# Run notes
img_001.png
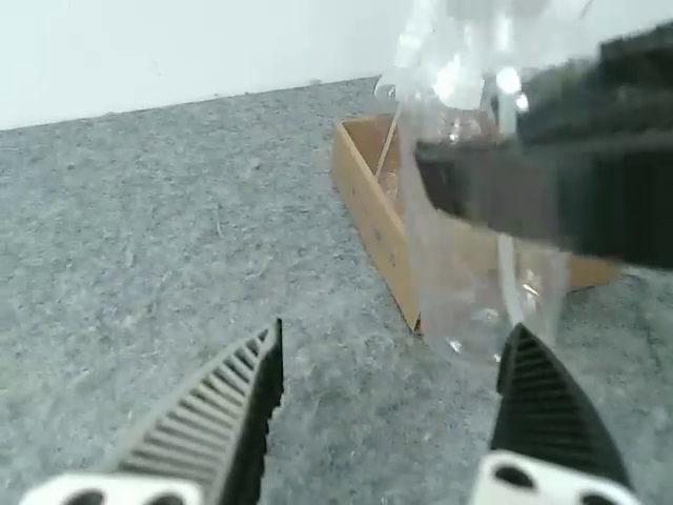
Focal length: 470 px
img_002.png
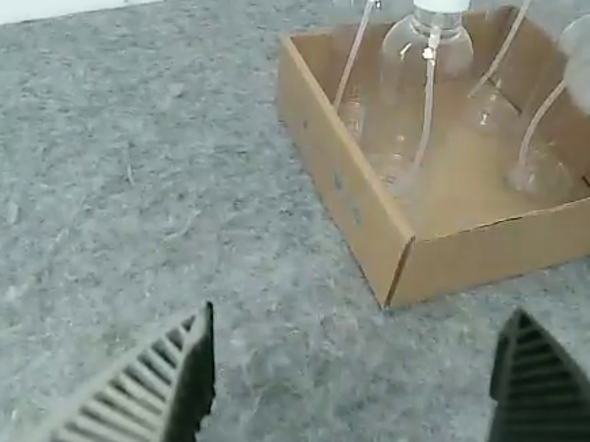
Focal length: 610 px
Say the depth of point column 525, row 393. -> 105 mm
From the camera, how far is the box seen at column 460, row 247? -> 250 mm
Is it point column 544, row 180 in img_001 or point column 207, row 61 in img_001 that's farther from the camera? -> point column 207, row 61 in img_001
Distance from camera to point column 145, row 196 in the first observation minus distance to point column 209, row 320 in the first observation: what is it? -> 56 mm
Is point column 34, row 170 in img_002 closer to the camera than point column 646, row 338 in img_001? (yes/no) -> no
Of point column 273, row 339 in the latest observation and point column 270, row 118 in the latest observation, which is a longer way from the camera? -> point column 270, row 118 in the latest observation
